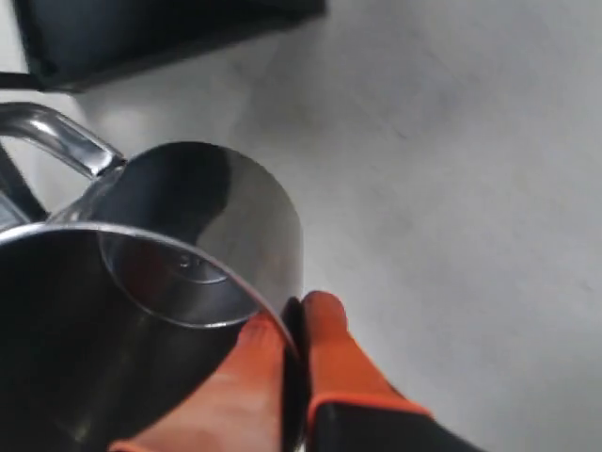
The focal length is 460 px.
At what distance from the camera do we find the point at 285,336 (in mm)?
93

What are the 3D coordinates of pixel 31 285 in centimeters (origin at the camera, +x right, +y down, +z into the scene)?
(-7.1, 2.1, 12.3)

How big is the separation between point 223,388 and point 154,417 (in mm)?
80

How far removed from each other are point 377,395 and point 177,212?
5.2cm

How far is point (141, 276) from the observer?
157mm

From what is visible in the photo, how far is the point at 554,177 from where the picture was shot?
215mm

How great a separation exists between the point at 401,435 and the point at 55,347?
10.9cm

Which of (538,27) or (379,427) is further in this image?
(538,27)

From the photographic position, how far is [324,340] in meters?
0.091

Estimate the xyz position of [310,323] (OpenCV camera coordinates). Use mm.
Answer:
(2, 25, 98)

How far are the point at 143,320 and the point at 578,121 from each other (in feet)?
0.648

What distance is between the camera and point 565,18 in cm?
20.3

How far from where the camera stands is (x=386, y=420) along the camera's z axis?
0.066m

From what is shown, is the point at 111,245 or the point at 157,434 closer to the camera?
the point at 157,434

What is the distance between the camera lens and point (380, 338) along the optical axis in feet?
0.904

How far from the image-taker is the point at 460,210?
23.9 cm

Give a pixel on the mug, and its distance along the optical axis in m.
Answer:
(217, 227), 0.098 m

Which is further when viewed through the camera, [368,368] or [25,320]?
[25,320]
